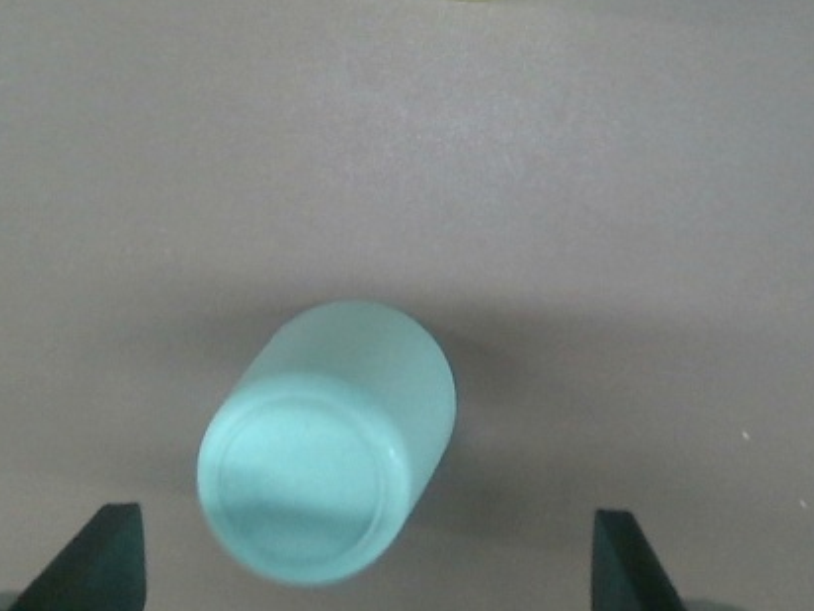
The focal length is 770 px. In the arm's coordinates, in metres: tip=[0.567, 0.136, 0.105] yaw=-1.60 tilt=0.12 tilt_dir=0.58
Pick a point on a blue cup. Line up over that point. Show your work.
Blue cup: pixel (323, 449)
Where the gripper would land: (390, 484)
Offset right in the picture ≈ -0.016 m
Offset up in the picture ≈ 0.010 m
Picture right, in the arm's axes = (cos(yaw), sin(yaw)) = (cos(-1.60), sin(-1.60)) = (-0.029, -1.000)
Picture up, in the arm's axes = (-sin(yaw), cos(yaw)) = (1.000, -0.029)
Move = offset right × picture right + offset up × picture up = -0.016 × (-0.029, -1.000) + 0.010 × (1.000, -0.029) = (0.010, 0.016) m
New position = tip + move = (0.567, 0.136) + (0.010, 0.016) = (0.577, 0.152) m
Distance to move = √(0.010² + 0.016²) = 0.019 m
Already lined up (within 0.02 m)? 0.019 < 0.02, so yes
